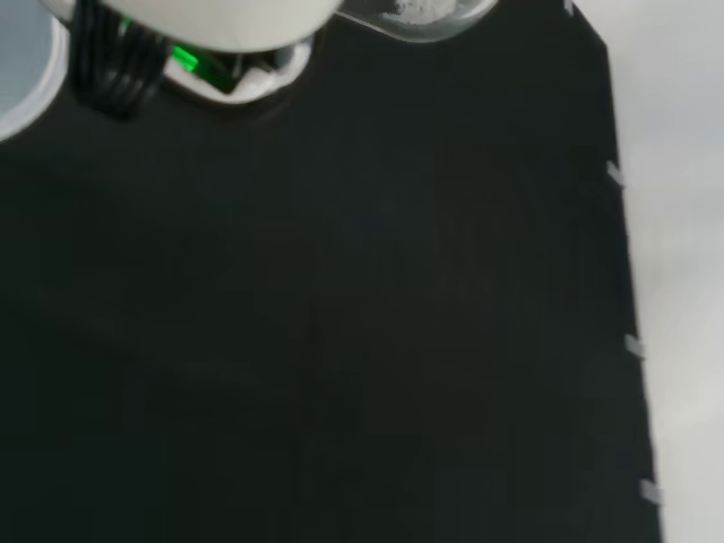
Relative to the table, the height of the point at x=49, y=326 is zero millimetres.
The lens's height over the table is three hundred twenty-one millimetres.
